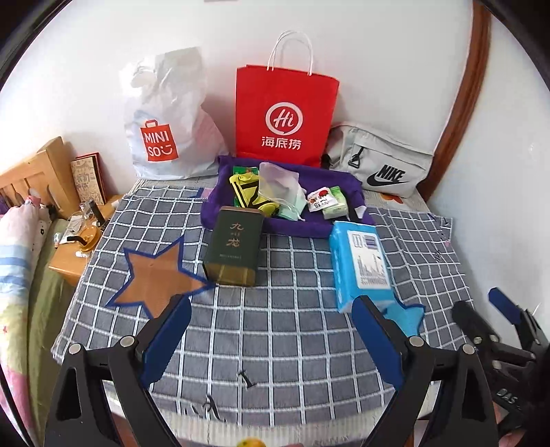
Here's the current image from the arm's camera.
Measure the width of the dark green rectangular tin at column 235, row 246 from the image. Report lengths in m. I'd say 0.078 m.
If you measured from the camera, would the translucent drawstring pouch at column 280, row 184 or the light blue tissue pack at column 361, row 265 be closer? It's the light blue tissue pack.
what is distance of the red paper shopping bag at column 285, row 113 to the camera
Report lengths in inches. 16.6 in, roughly.
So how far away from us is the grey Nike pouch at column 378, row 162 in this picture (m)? Approximately 0.490 m.
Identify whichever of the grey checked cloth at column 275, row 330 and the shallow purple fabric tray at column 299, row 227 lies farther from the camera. The shallow purple fabric tray is the more distant one.
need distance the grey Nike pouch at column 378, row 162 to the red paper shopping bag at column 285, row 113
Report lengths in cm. approx 27.6 cm
